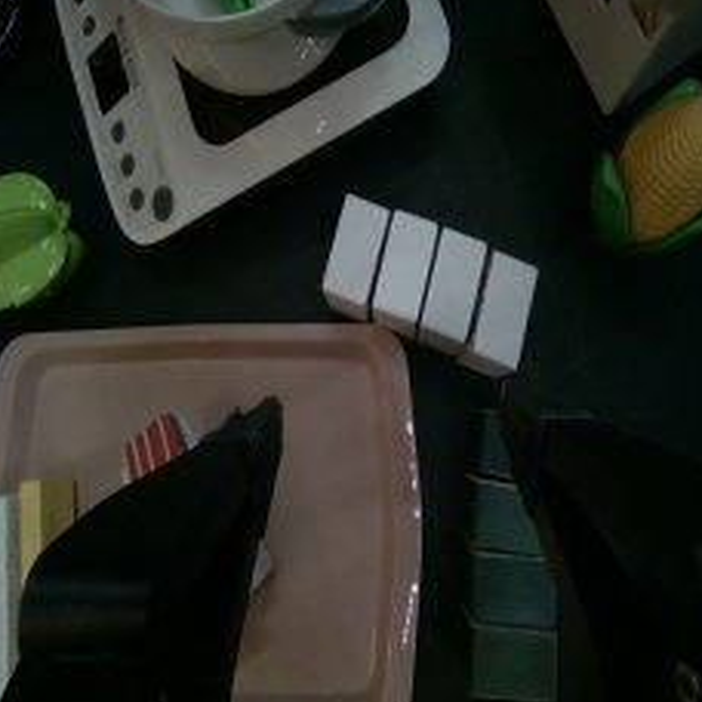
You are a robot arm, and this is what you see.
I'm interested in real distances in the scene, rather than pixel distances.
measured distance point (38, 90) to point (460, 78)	0.253 metres.
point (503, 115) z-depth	0.275 metres.
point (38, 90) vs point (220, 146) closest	Point (220, 146).
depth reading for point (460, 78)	0.280 metres.
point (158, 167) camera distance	0.248 metres.
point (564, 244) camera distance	0.262 metres.
